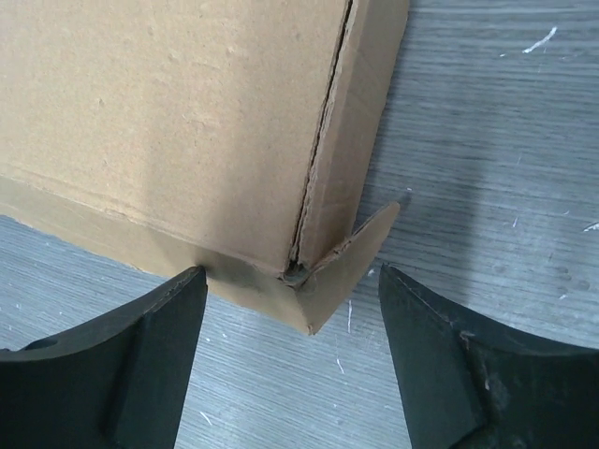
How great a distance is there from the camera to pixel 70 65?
0.138 meters

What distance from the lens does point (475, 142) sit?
5.87 inches

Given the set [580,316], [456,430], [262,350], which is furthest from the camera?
[262,350]

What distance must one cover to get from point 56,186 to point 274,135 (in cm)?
9.4

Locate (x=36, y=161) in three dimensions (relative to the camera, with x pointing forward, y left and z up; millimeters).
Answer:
(146, 104, 27)

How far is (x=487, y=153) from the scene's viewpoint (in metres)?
0.148

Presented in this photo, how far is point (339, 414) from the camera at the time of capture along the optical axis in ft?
0.609

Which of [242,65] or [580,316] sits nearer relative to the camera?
[242,65]

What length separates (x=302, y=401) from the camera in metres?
0.193

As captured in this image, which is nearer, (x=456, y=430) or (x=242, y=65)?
(x=456, y=430)

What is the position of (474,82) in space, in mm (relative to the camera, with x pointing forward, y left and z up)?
(147, -73, 59)

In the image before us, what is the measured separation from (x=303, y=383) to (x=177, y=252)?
0.332 ft

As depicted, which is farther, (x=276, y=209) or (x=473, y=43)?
(x=473, y=43)

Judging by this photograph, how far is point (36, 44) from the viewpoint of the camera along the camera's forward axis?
14.4cm

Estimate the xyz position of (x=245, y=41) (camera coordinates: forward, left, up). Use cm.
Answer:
(11.4, 1.5, 5.8)

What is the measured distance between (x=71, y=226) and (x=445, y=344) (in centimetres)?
17.5

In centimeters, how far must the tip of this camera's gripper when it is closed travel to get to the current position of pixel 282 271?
3.6

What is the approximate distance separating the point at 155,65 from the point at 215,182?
0.153 ft

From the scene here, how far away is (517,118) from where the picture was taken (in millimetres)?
143

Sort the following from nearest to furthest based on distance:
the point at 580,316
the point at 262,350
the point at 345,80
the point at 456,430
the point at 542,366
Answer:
the point at 542,366, the point at 456,430, the point at 345,80, the point at 580,316, the point at 262,350

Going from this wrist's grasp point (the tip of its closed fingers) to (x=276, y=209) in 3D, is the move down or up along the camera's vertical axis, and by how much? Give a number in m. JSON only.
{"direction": "up", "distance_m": 0.024}

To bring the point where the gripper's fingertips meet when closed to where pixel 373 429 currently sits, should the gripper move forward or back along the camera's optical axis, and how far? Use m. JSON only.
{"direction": "forward", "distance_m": 0.031}

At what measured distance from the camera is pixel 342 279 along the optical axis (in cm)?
14.8

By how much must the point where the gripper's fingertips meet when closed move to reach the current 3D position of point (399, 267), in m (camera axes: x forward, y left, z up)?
(0.017, -0.050, 0.000)

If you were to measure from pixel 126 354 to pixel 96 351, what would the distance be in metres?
0.013

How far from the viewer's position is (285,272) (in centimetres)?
11.5

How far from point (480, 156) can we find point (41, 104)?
0.177 metres
